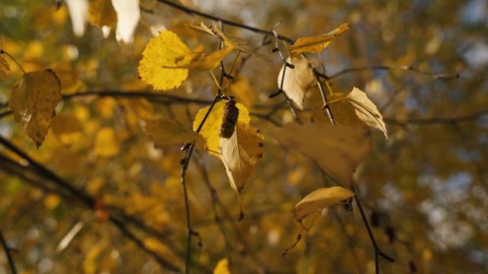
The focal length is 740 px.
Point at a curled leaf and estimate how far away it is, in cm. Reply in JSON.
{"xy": [36, 103], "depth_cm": 47.1}
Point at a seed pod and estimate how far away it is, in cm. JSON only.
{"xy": [229, 119], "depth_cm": 41.3}
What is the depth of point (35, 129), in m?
0.466
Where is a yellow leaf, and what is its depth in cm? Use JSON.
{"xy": [327, 146], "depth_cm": 33.1}
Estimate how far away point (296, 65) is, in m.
0.467
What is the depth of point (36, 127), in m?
0.467
